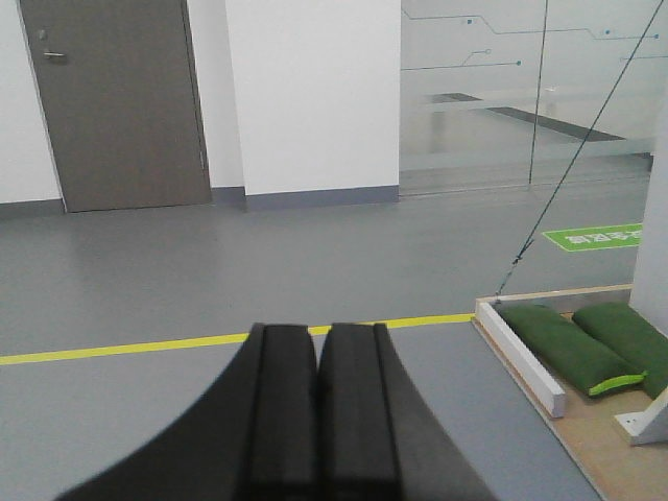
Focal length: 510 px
Query: Is the surface at (239, 459) more than 0.05 meters from where the picture was taken?
1: Yes 2: No
Result: 1
Query: Looking at this photo, what's the depth of the surface at (176, 70)?
1: 0.65 meters 2: 3.09 meters 3: 1.42 meters
Result: 2
Query: Estimate the true distance between the surface at (299, 82) and the surface at (122, 205).
1: 0.48 meters 2: 1.38 meters 3: 0.68 meters 4: 0.97 meters
Result: 2
Query: Nearer to camera: the surface at (592, 347), or the surface at (214, 77)?
1: the surface at (214, 77) 2: the surface at (592, 347)
Result: 2
Query: Let me know the depth of the surface at (299, 82).
1: 1.96 meters 2: 2.95 meters
Result: 2
Query: Estimate the distance from the camera to the surface at (459, 300).
1: 2.00 meters 2: 1.33 meters 3: 0.89 meters 4: 0.59 meters
Result: 1
